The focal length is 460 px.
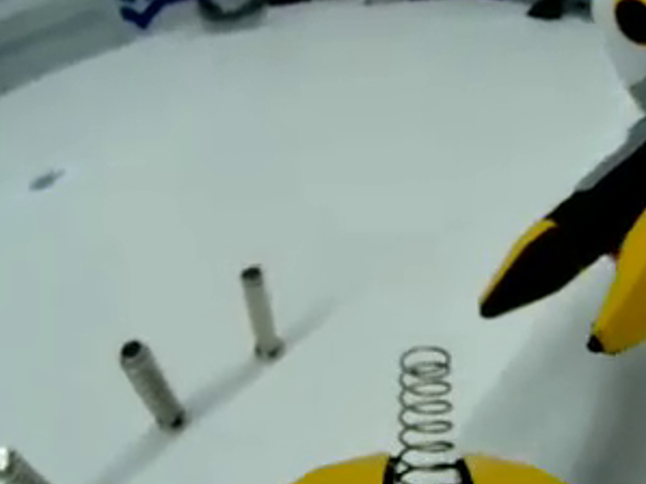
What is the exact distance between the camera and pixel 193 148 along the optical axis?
1.527 feet

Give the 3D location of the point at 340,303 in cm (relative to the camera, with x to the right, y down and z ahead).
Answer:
(1.0, 3.8, 28.0)

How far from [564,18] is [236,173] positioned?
4.542 ft

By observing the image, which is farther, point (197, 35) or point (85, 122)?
point (197, 35)

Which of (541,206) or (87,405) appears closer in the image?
(87,405)

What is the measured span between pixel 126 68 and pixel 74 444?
75.5 centimetres

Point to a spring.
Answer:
(428, 407)

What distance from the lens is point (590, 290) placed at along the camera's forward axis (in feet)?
0.883

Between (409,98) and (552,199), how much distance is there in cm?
26.2

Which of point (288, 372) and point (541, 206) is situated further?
point (541, 206)

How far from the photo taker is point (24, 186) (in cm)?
43.2

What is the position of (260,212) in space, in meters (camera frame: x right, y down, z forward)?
(-0.050, -0.023, 0.362)

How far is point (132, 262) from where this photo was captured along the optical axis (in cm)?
32.1

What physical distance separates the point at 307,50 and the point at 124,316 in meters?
0.628

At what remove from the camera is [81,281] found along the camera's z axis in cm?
30.7

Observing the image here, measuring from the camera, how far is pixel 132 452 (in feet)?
0.667

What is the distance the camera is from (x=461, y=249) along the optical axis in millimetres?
314

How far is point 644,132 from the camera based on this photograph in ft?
0.548
